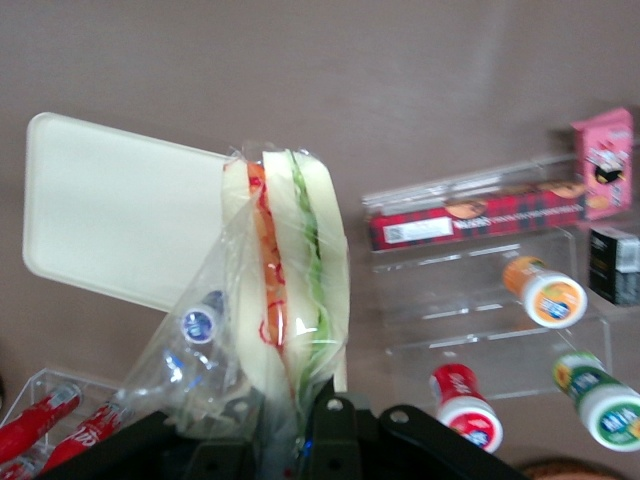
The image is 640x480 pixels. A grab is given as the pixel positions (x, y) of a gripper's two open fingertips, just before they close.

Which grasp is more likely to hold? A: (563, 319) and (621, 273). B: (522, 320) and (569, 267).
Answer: B

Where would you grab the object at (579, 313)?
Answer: [[518, 319], [571, 266]]

